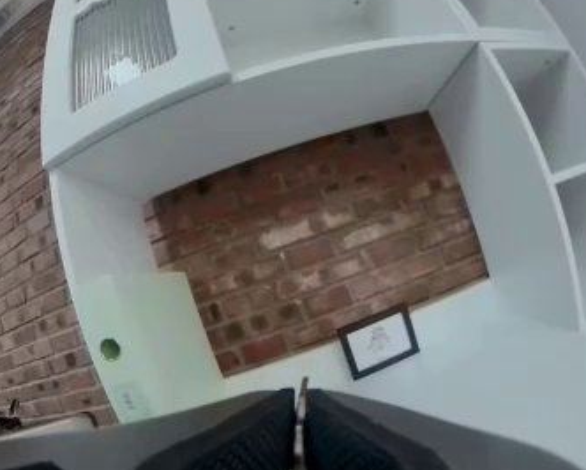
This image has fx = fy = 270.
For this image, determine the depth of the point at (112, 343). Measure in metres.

0.270

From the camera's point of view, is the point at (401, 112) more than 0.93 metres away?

No.

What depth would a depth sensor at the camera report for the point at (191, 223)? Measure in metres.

0.620

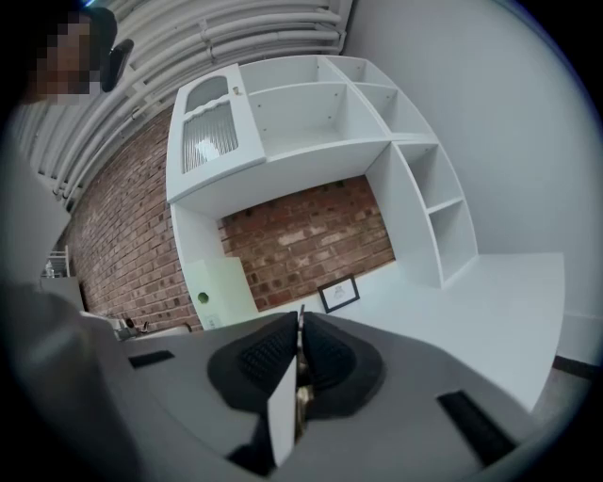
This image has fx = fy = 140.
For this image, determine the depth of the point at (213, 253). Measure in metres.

0.458

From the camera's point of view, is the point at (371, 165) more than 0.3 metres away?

Yes.

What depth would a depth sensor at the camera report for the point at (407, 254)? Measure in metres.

0.492

